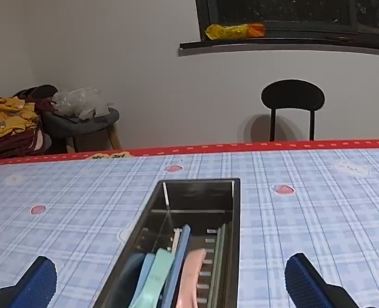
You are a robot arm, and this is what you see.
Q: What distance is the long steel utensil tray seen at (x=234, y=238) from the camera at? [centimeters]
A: Close to 22.6 cm.
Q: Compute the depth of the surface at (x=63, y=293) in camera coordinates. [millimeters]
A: Looks like 226 mm.
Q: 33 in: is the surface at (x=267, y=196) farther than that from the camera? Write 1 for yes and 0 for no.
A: 0
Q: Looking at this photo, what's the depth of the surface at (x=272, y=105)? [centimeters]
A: It's 105.9 cm away.
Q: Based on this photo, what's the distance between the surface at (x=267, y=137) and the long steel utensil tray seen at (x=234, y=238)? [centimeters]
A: Roughly 109.8 cm.
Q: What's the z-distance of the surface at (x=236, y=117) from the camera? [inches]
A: The camera is 49.3 in from the surface at (x=236, y=117).
